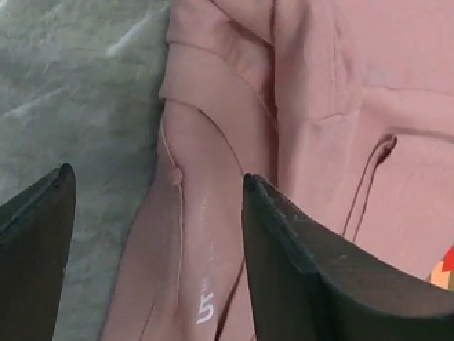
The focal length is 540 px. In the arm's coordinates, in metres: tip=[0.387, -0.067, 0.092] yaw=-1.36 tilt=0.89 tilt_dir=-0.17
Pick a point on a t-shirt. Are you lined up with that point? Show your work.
T-shirt: pixel (433, 112)
Where the gripper would land, going straight down: (86, 149)
Offset right in the picture ≈ 0.178 m
Offset up in the picture ≈ 0.012 m
Picture right, in the arm's axes = (cos(yaw), sin(yaw)) = (cos(-1.36), sin(-1.36)) = (0.209, -0.978)
Picture up, in the arm's axes = (-sin(yaw), cos(yaw)) = (0.978, 0.209)
Move = offset right * picture right + offset up * picture up = 0.178 * (0.209, -0.978) + 0.012 * (0.978, 0.209) = (0.049, -0.172) m
Goal = tip + move = (0.387, -0.067) + (0.049, -0.172) = (0.436, -0.239) m
Length of the move = sqrt(0.049^2 + (-0.172)^2) = 0.179 m
Lined up (within 0.02 m)? 0.179 >= 0.02, so no
